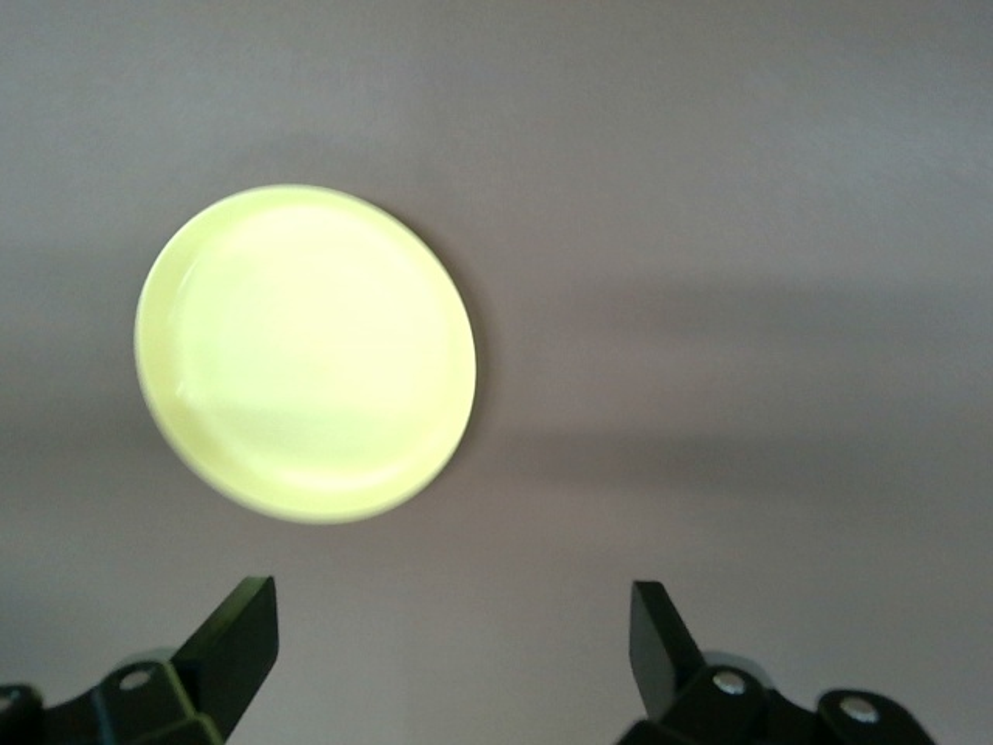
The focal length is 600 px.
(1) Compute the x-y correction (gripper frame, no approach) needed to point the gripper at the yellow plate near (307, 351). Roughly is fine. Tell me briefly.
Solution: The gripper should go 9 cm left and 5 cm up.
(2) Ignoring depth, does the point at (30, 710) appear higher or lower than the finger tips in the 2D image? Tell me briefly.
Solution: In the 2D image, the point at (30, 710) appears lower than the finger tips.
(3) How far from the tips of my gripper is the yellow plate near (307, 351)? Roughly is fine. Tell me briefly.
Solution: The fingertips are 21 cm from the yellow plate near (307, 351).
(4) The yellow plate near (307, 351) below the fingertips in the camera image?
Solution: No.
